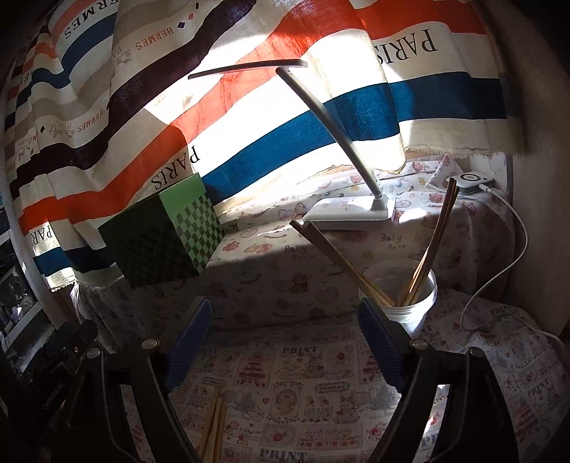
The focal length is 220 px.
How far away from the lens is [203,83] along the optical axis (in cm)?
30.4

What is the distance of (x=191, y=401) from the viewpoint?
0.786ft

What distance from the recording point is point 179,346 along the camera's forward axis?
2.74 inches

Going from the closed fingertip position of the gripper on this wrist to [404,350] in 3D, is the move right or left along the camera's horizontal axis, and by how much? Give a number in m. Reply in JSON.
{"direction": "right", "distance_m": 0.044}

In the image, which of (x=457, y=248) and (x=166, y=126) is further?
(x=166, y=126)

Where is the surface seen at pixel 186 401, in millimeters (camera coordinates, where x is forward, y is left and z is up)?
(240, 150, -245)

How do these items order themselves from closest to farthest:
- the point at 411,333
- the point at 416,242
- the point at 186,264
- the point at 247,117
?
1. the point at 411,333
2. the point at 416,242
3. the point at 186,264
4. the point at 247,117

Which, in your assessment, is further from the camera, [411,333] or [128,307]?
[128,307]

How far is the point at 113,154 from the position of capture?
0.278 metres

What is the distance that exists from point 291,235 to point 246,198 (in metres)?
0.123

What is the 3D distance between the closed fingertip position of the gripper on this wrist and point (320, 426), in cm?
18.6

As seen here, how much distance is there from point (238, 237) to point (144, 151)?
244mm

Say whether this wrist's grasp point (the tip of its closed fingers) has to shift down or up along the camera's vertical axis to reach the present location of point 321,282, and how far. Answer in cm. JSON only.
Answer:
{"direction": "down", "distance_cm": 2.6}

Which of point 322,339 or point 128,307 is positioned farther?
point 128,307

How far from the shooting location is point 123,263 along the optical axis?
0.304 m

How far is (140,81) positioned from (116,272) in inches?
16.07

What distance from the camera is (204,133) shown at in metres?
0.356

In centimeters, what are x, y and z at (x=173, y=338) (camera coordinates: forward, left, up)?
(7.2, 4.4, -3.9)

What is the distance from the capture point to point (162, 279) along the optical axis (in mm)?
311

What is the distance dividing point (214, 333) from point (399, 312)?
33.1 centimetres

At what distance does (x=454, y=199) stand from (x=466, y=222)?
0.083 metres

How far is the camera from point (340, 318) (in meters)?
0.329

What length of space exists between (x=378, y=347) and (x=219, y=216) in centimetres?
37.2

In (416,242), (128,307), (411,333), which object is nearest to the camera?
(411,333)

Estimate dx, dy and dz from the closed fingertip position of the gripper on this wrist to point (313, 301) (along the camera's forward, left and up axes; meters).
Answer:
(0.203, -0.043, -0.059)

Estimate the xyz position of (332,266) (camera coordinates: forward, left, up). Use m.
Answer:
(0.301, -0.066, -0.037)

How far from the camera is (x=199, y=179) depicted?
357 mm
